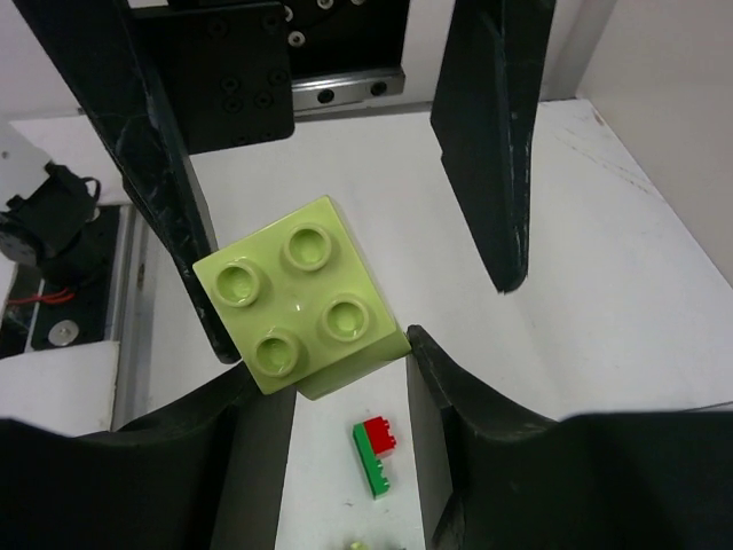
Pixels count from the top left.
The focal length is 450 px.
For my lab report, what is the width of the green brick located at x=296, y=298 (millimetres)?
roughly 31 millimeters

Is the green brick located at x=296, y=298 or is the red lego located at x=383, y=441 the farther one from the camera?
the red lego

